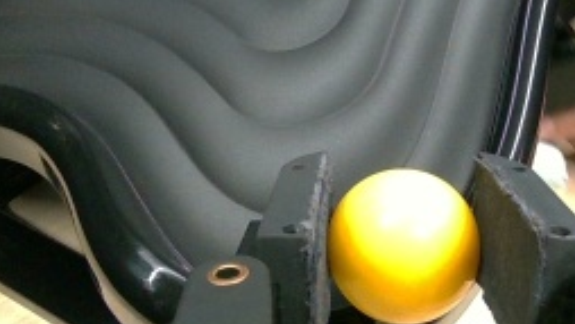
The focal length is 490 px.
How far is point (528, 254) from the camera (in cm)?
7.6
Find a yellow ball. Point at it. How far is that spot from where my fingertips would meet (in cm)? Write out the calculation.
Where the fingertips would meet: at (402, 193), depth ≈ 11.4 cm
Yellow ball: at (404, 234), depth ≈ 8.8 cm
Ahead = object depth − fingertip depth = 8.8 − 11.4 = -2.6 cm
Right of the fingertips ≈ -0.2 cm
Down from the fingertips ≈ 0.6 cm
Total distance = √(ahead² + right² + down²) = √((-2.6)² + (-0.2)² + 0.6²) = 2.7 cm
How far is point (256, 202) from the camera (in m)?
0.130
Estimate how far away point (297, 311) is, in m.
0.076
